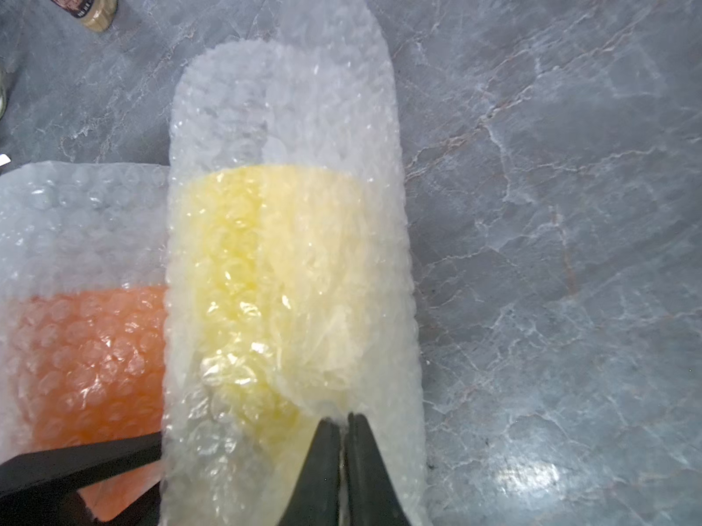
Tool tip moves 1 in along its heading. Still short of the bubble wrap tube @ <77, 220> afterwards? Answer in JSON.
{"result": true}

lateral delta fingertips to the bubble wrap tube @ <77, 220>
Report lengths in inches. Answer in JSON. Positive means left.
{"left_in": 5.0}

